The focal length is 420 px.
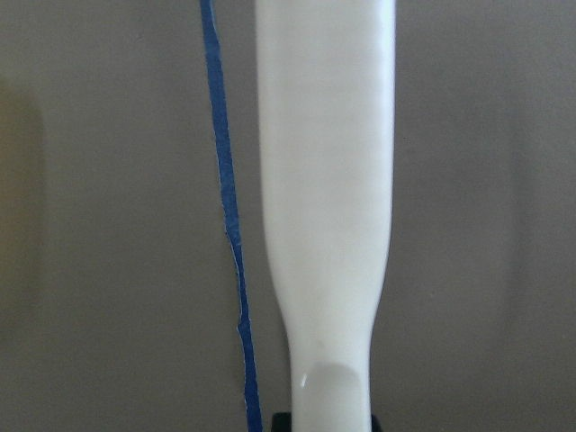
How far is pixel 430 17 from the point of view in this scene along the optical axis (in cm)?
24.8

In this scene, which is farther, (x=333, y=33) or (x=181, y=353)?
(x=181, y=353)

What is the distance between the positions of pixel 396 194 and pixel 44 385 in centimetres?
28.7

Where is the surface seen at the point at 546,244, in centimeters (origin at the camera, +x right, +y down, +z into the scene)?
(16.0, 1.8, 25.8)

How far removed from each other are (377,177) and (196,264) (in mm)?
172

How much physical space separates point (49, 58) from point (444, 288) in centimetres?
29.9

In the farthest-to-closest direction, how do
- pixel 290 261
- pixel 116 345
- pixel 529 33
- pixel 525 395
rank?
pixel 116 345, pixel 525 395, pixel 529 33, pixel 290 261

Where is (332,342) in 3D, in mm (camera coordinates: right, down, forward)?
(15, 43, 140)

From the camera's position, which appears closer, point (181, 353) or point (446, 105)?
point (446, 105)

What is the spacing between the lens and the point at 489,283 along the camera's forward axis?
26.4 centimetres

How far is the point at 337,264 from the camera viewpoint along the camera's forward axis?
141 mm

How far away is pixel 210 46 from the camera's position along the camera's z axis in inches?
10.39

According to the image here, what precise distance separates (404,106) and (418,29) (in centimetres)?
4.6

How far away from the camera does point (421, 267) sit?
26.7 centimetres

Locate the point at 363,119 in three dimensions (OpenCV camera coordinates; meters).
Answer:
(0.026, -0.033, 0.144)

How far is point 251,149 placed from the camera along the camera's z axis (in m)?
0.269

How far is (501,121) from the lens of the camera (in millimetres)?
252

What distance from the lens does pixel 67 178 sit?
0.933 feet

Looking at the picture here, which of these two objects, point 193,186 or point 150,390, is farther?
point 150,390

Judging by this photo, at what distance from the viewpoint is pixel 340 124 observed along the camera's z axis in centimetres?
14.2

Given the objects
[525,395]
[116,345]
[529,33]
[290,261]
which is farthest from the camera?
[116,345]

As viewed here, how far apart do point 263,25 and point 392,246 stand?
0.538ft

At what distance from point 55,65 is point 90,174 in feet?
0.246
